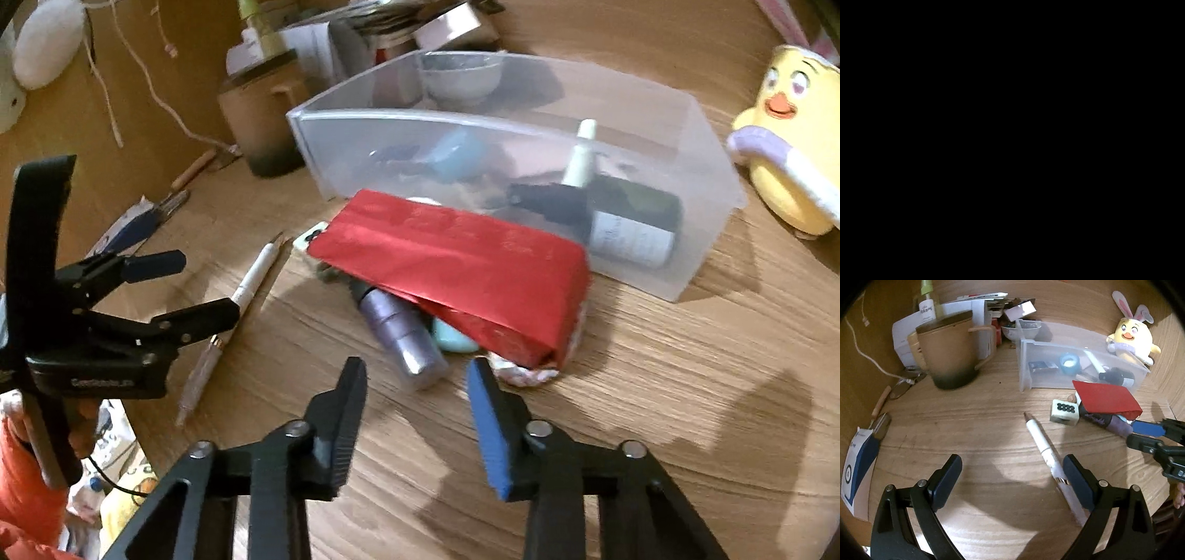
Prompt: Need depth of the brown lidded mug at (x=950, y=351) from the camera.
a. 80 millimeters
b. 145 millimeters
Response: b

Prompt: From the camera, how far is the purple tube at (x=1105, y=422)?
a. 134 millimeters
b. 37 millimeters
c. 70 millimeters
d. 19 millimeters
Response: a

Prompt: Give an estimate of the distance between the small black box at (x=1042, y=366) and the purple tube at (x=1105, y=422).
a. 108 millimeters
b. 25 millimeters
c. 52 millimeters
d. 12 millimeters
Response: a

